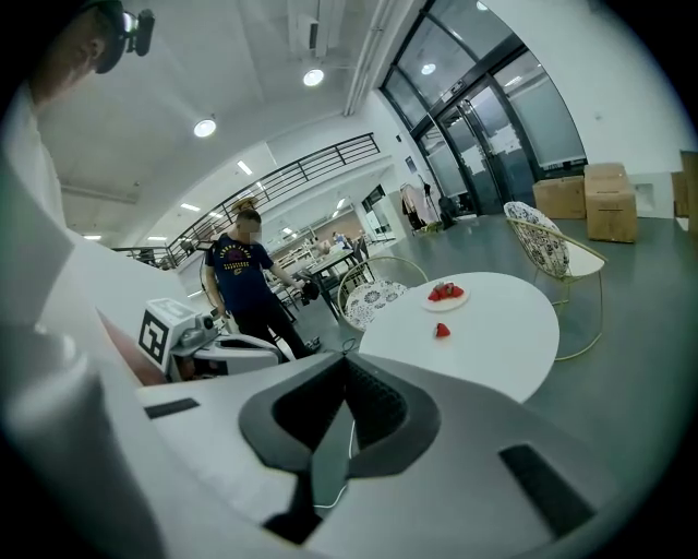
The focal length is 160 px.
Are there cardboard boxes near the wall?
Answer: Yes, there are.
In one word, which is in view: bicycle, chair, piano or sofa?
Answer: Chair
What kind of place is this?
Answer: It is a large indoor room with a grey floor, white walls and a railed upper level.
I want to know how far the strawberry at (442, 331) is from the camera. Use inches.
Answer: Approx. 13.1 in
